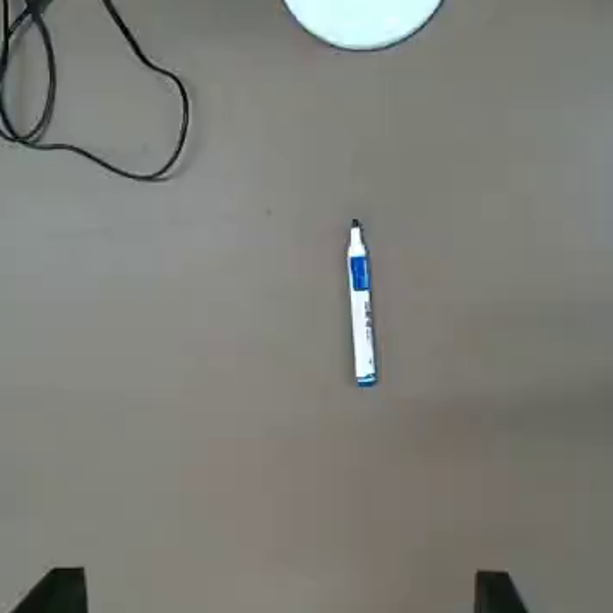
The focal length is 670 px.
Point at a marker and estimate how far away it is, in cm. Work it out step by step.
Position in the image: (357, 252)
Opposite edges: (355, 220), (366, 385)
Size in pixels = √((366 − 355)² + (385 − 220)²) = 165 px
Physical size ≈ 13.6 cm
Distance = focal length × physical size ÷ size in pixels = 670 × 13.6 ÷ 165 = 55.2 cm
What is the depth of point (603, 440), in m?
0.562
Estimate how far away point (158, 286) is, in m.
0.561
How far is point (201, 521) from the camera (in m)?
0.589
